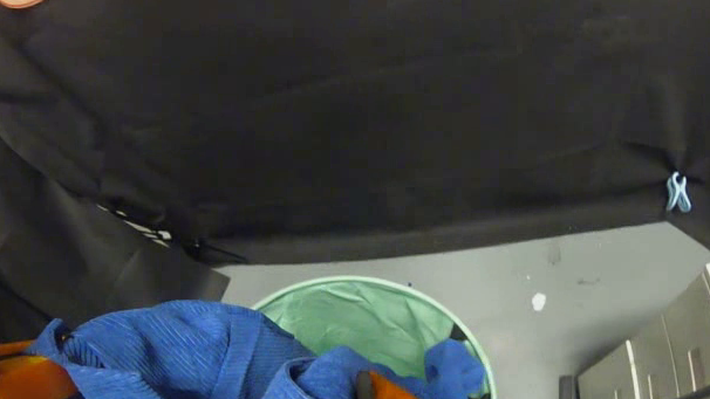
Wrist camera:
- Is the spot at (349, 76) located more distant from the camera compared to the spot at (586, 160)? Yes or no?
- no
- Is the spot at (403, 228) located more distant from the camera compared to the spot at (332, 102)? Yes or no?
- yes
- Is the spot at (582, 200) located more distant from the camera compared to the spot at (489, 34)? Yes or no?
- yes
- Can you estimate how far the spot at (403, 228) is from the spot at (349, 76)? A rough figure will do.
- 0.53 m
- What depth would a depth sensor at the camera report for the spot at (541, 235)? A rough figure will do.
- 1.05 m
